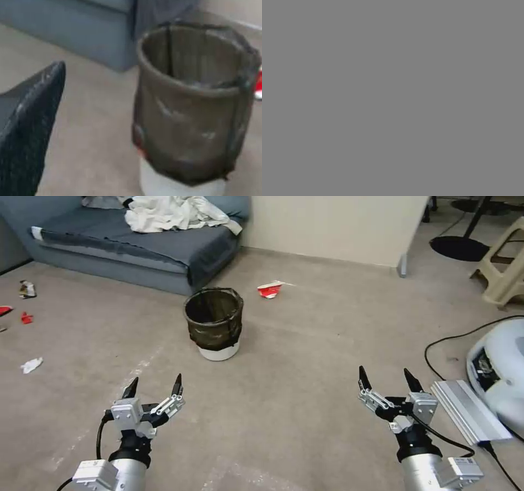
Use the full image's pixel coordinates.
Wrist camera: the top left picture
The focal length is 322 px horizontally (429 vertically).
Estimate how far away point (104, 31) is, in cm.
106.9
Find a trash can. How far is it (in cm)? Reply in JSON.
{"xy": [190, 116], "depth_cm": 53.7}
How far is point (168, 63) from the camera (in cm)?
74.4
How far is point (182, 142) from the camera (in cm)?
56.1
